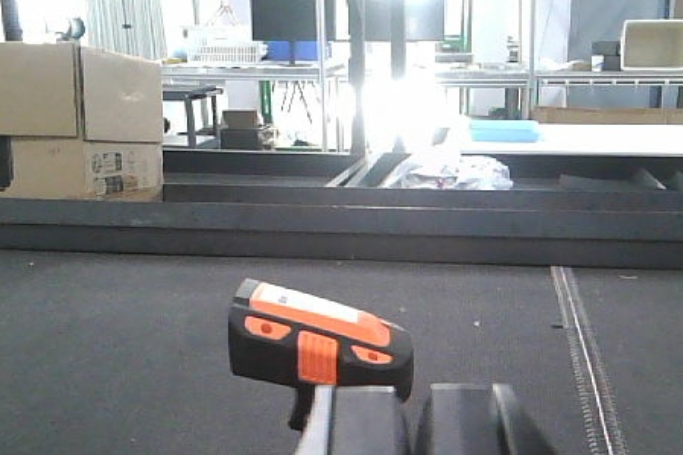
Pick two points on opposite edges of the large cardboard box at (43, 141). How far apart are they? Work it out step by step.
Real size ≈ 21.8 cm
Edges: (43, 44), (43, 197)
Apparent size = 197 - 44 = 153 px
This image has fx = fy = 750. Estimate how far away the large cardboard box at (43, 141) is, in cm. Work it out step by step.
Depth = focal length * real size / apparent size = 750 * 21.8 / 153 = 106.9 cm
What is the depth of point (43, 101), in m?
1.078
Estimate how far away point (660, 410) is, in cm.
65.8
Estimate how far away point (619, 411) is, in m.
0.653
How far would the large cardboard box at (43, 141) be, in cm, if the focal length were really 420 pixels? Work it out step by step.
Depth = focal length * real size / apparent size = 420 * 21.8 / 153 = 59.8 cm
